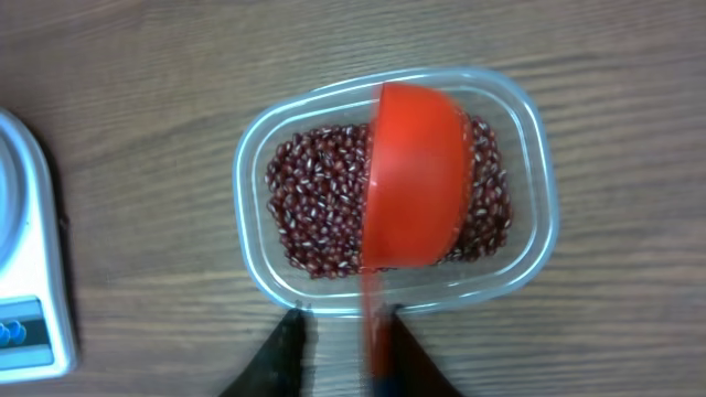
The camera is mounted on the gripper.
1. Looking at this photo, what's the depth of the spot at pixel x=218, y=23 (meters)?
0.27 meters
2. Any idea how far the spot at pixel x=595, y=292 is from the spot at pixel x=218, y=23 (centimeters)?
33 centimeters
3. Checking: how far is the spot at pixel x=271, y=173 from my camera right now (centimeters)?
21 centimeters
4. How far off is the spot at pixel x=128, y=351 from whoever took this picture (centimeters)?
28 centimeters
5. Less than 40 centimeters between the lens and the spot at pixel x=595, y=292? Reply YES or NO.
YES
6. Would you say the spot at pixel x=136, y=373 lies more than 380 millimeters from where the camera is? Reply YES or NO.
NO
